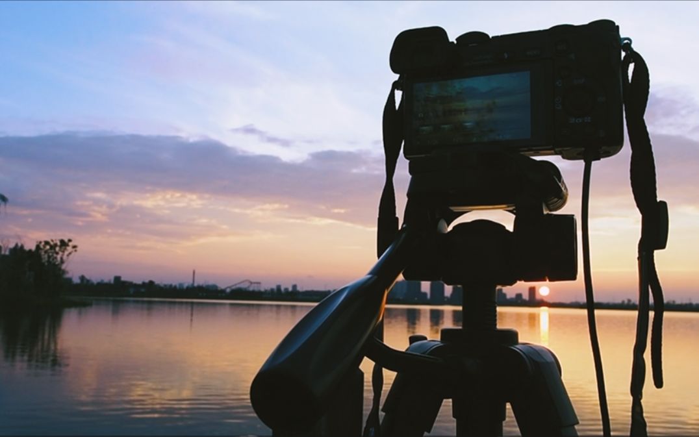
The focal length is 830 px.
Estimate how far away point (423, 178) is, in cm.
43.9
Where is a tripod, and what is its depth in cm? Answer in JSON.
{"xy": [460, 355], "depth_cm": 44.6}
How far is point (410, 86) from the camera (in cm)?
47.8
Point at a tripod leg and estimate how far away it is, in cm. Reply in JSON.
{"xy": [542, 395], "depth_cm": 45.2}
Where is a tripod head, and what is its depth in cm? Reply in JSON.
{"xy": [488, 237], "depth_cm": 45.0}
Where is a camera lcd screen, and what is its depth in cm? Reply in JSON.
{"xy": [471, 110], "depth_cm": 46.0}
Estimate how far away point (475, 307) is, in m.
0.469
